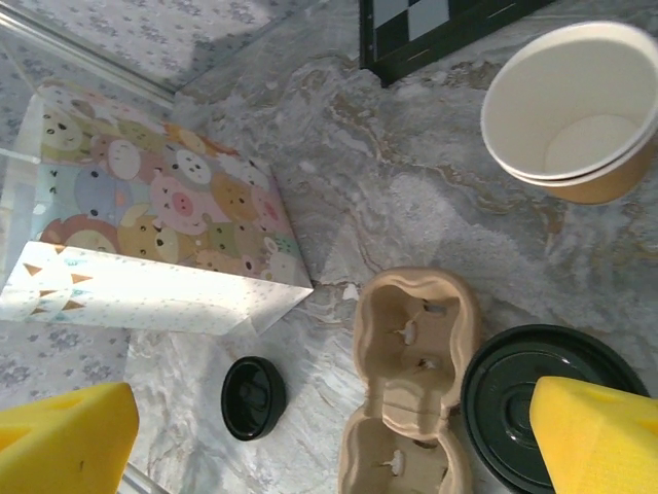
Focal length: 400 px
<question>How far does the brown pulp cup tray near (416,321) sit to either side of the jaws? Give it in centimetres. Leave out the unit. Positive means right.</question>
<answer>7.7</answer>
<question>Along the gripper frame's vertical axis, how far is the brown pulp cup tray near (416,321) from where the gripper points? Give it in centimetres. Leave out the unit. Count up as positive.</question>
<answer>-14.0</answer>
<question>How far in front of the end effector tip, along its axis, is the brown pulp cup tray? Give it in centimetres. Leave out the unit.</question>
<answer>22.5</answer>
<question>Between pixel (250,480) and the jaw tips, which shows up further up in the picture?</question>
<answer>the jaw tips</answer>
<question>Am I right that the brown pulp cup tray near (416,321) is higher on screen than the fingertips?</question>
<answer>yes</answer>
